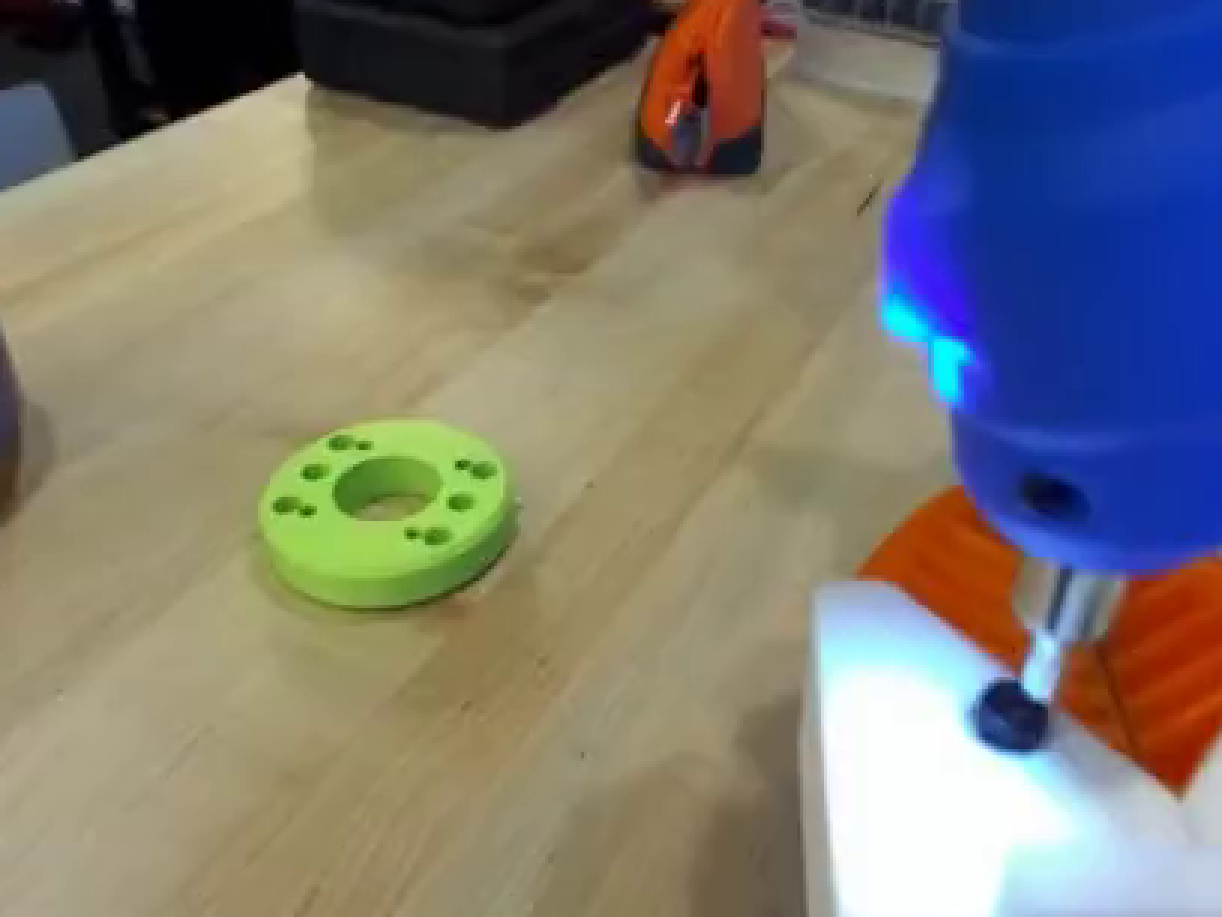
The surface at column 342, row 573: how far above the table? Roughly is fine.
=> 0.02m
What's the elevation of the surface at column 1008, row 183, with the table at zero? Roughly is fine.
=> 0.25m
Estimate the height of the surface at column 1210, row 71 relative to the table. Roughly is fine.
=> 0.26m
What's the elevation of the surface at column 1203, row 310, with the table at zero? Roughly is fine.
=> 0.24m
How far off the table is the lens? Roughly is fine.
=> 0.28m
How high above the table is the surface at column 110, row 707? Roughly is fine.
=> 0.00m
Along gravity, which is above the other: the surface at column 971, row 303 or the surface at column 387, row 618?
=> the surface at column 971, row 303
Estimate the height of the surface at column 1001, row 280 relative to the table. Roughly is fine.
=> 0.24m
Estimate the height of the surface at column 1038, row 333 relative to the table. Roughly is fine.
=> 0.24m
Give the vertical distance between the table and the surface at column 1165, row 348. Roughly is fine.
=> 0.24m
